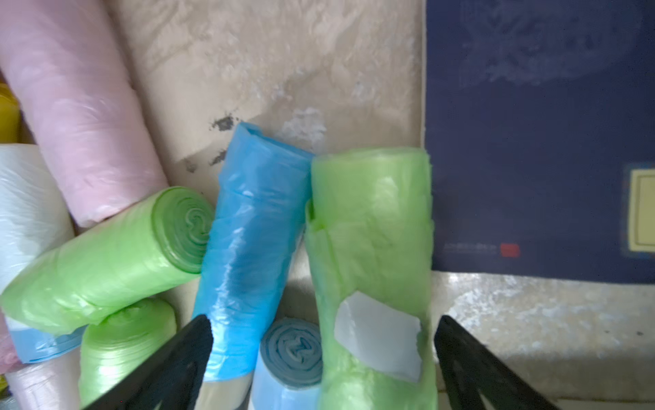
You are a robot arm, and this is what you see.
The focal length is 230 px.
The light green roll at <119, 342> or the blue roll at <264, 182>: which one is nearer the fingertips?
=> The blue roll.
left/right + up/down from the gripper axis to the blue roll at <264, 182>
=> 2.9 cm left, 4.7 cm up.
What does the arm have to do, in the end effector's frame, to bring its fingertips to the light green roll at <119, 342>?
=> 12.9 cm left, 4.9 cm down, 2.9 cm forward.
